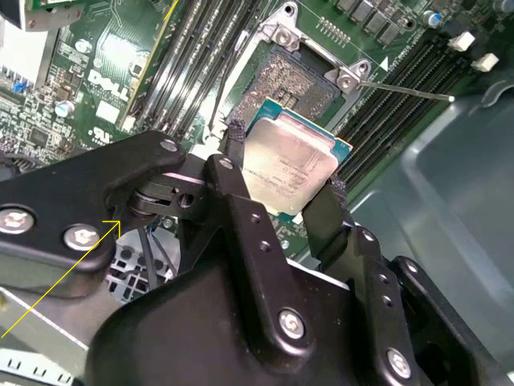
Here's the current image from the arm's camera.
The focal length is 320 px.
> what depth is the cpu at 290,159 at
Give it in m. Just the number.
0.142
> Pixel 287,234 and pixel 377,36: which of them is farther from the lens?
pixel 287,234
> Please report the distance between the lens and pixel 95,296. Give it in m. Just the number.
0.063
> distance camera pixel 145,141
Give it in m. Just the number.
0.100
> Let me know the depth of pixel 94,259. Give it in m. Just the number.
0.059
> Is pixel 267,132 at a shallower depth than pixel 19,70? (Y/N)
Y
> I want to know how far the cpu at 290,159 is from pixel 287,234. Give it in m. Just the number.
0.139
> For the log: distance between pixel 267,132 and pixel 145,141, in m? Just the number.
0.054
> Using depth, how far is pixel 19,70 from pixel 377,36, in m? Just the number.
0.215
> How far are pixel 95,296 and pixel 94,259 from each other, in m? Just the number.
0.009
